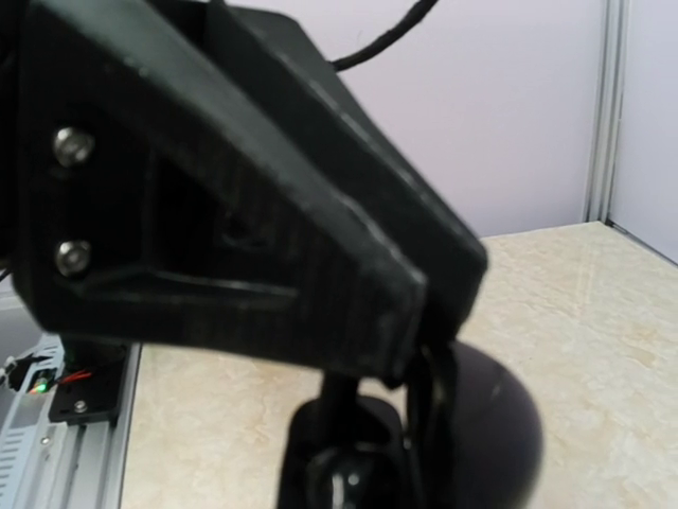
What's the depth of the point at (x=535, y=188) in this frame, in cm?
85.4 cm
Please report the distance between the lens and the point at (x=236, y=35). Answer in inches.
4.0 in
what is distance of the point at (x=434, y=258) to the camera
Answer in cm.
7.9 cm
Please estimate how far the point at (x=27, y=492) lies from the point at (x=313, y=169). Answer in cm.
45.3 cm
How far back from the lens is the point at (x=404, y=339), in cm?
6.4 cm
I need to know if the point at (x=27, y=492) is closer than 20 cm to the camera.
no
